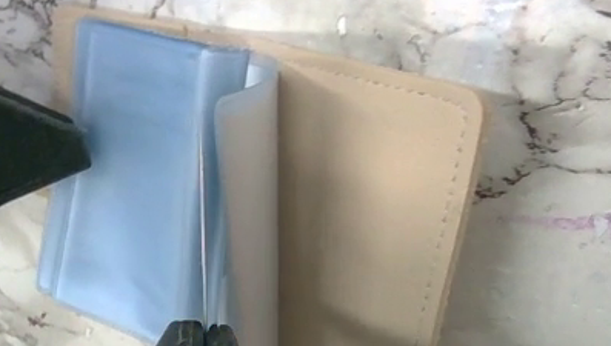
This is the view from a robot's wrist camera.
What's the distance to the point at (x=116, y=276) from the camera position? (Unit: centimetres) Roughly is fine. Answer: Estimated at 21 cm.
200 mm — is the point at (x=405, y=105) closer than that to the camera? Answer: Yes.
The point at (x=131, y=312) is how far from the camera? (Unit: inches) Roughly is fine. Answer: 8 in from the camera.
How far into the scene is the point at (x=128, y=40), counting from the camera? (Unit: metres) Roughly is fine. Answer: It's 0.19 m away.
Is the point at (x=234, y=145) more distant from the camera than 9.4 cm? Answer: Yes.
